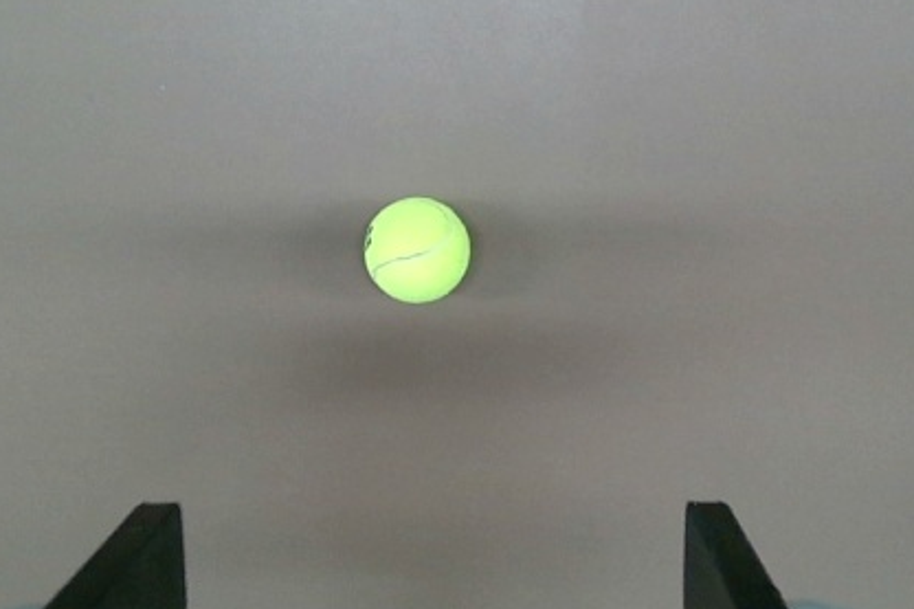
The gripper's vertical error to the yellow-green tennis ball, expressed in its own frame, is 0.009 m up.
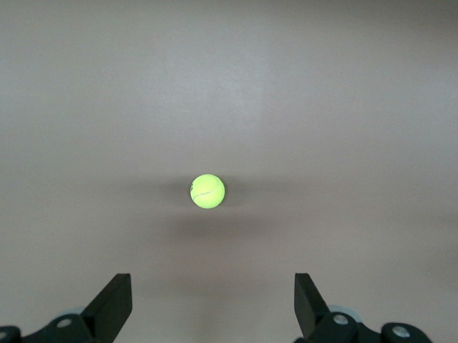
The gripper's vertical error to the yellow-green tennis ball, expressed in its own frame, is 0.009 m up.
